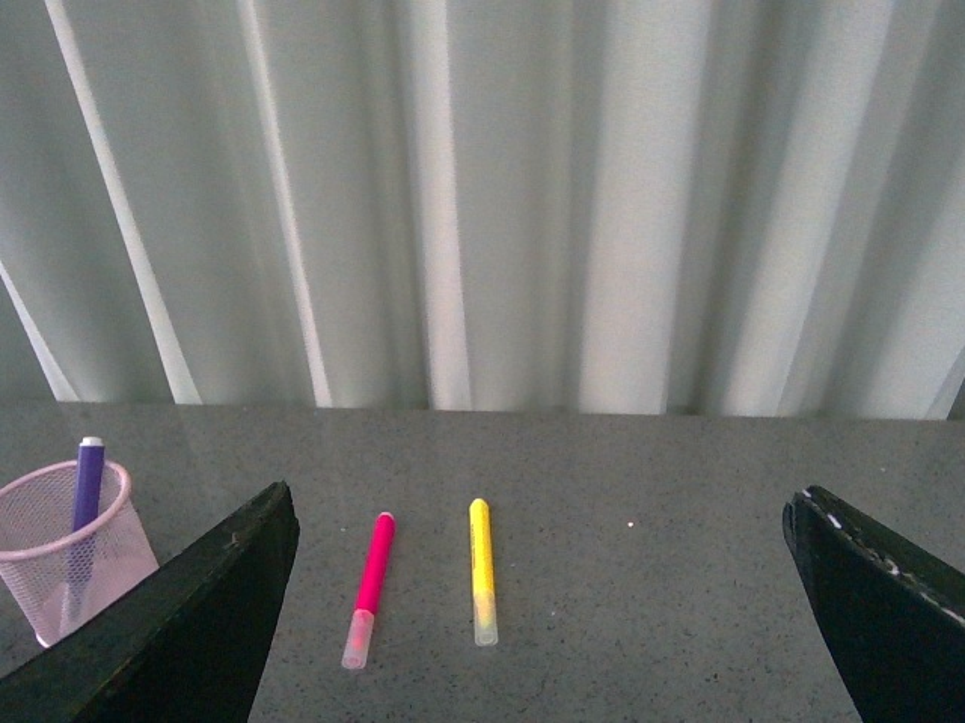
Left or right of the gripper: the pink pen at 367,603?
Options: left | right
left
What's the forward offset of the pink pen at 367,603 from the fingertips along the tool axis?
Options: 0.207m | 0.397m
0.207m
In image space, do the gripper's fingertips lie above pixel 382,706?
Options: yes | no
yes
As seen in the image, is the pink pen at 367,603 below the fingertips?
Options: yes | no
yes
